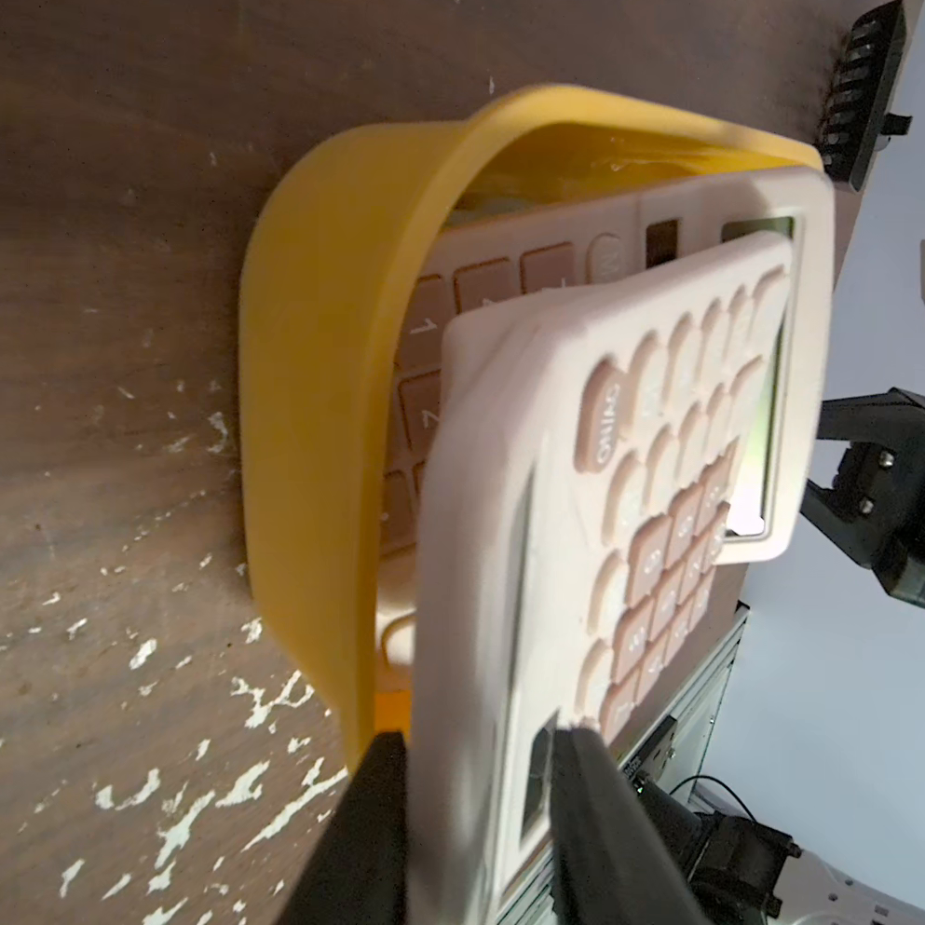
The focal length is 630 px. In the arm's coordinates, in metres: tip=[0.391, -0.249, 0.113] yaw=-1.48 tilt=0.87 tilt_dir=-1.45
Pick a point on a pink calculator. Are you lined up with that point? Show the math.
Pink calculator: at (636, 484)
Where the gripper would land, going straight down: (168, 511)
Gap right in the image ≈ 0.033 m
Gap up in the image ≈ 0.034 m
Image right, in the arm's axes = (cos(yaw), sin(yaw)) = (cos(-1.48), sin(-1.48)) = (0.091, -0.996)
Image up, in the arm's axes = (-sin(yaw), cos(yaw)) = (0.996, 0.091)
Move = gap right × image right + gap up × image up = 0.033 × (0.091, -0.996) + 0.034 × (0.996, 0.091) = (0.037, -0.030) m
New position = tip + move = (0.391, -0.249) + (0.037, -0.030) = (0.428, -0.279) m
Distance to move = √(0.037² + (-0.030)²) = 0.048 m
Lined up (within 0.02 m)? 0.048 ≥ 0.02, so no
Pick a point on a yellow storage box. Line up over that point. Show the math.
Yellow storage box: at (319, 338)
Where the gripper would land, going straight down: (168, 511)
Gap right in the image ≈ 0.014 m
Gap up in the image ≈ 0.049 m
Image right, in the arm's axes = (cos(yaw), sin(yaw)) = (cos(-1.48), sin(-1.48)) = (0.091, -0.996)
Image up, in the arm's axes = (-sin(yaw), cos(yaw)) = (0.996, 0.091)
Move = gap right × image right + gap up × image up = 0.014 × (0.091, -0.996) + 0.049 × (0.996, 0.091) = (0.050, -0.009) m
New position = tip + move = (0.391, -0.249) + (0.050, -0.009) = (0.441, -0.258) m
Distance to move = √(0.050² + (-0.009)²) = 0.051 m
Lined up before moving (within 0.02 m)? 0.051 ≥ 0.02, so no
